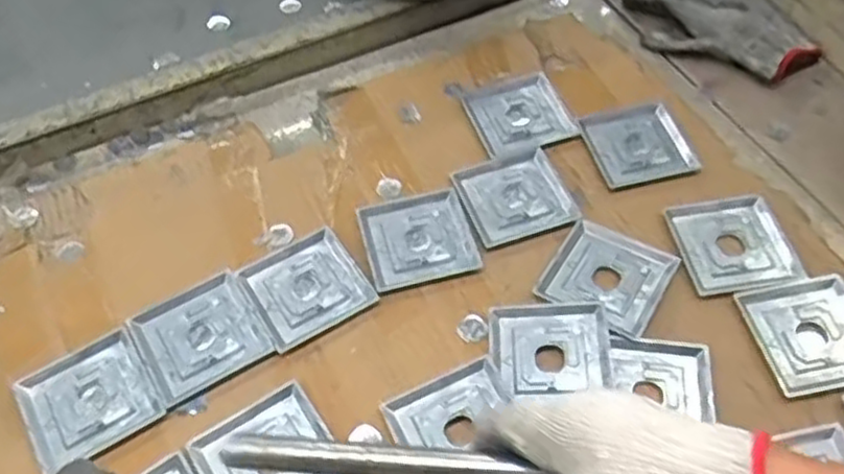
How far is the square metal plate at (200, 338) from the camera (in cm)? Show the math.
Opposite edges: (149, 363), (255, 307)
Physical size ≈ 9.5 cm
Apparent size = √((255 - 149)² + (363 - 307)²) = 120 px
Focal length ≈ 750 px
Depth = focal length × physical size / apparent size = 750 × 9.5 / 120 = 59.4 cm
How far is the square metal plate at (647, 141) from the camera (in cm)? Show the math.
Opposite edges: (591, 155), (683, 134)
Physical size ≈ 8.9 cm
Apparent size = √((683 - 591)² + (155 - 134)²) = 94 px
Depth = focal length × physical size / apparent size = 750 × 8.9 / 94 = 71.0 cm
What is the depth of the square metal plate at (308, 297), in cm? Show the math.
Opposite edges: (258, 310), (354, 260)
Physical size ≈ 8.9 cm
Apparent size = √((354 - 258)² + (310 - 260)²) = 108 px
Depth = focal length × physical size / apparent size = 750 × 8.9 / 108 = 61.8 cm
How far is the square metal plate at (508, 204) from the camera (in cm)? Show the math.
Opposite edges: (468, 214), (561, 179)
Physical size ≈ 8.8 cm
Apparent size = √((561 - 468)² + (214 - 179)²) = 99 px
Depth = focal length × physical size / apparent size = 750 × 8.8 / 99 = 66.7 cm
